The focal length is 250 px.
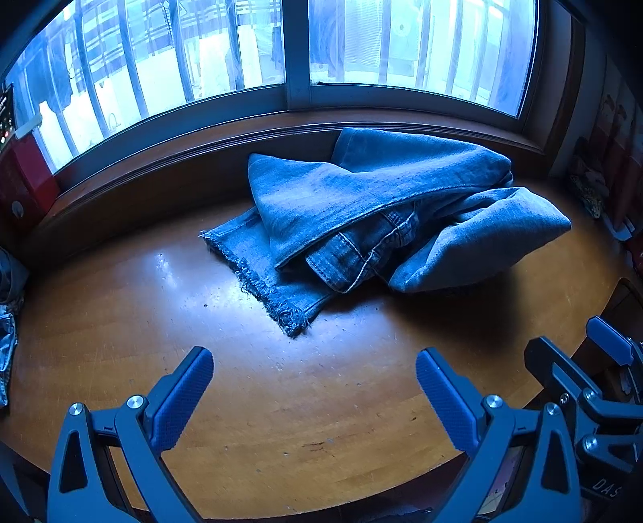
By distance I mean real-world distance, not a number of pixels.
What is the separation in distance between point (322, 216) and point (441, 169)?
0.14 meters

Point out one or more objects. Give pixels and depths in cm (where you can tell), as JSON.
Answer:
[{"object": "wooden sill", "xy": [201, 149], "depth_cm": 30.4}, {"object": "red box", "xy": [24, 181]}, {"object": "frayed hem", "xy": [261, 282], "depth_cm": 25.9}, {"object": "wooden table", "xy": [281, 423], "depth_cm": 18.7}, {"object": "large barred window", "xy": [281, 52]}]

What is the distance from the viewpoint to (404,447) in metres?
0.17

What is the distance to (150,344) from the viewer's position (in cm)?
22.8

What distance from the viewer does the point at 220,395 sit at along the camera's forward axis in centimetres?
20.0

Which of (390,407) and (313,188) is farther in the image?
(313,188)

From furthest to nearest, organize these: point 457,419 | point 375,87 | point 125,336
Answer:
point 375,87
point 125,336
point 457,419

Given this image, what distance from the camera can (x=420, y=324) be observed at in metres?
0.24

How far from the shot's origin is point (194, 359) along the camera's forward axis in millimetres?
93

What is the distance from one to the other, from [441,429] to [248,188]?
40.5 centimetres

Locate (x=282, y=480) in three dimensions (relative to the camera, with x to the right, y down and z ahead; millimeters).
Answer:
(-30, 177, 154)

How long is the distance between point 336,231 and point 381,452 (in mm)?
205

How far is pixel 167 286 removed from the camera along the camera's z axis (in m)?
0.27

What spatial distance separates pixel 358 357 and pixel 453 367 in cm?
10.1

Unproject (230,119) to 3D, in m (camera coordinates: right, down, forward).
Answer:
(-0.162, -0.284, 0.372)

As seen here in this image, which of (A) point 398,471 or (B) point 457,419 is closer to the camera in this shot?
(B) point 457,419

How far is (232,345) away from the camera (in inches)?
9.06

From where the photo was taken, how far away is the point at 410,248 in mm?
246
